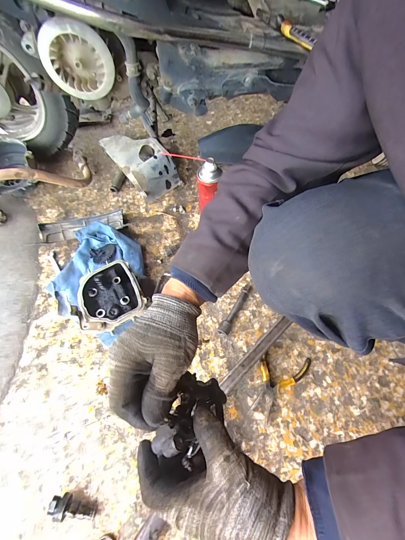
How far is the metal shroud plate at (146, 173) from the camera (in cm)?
70.2
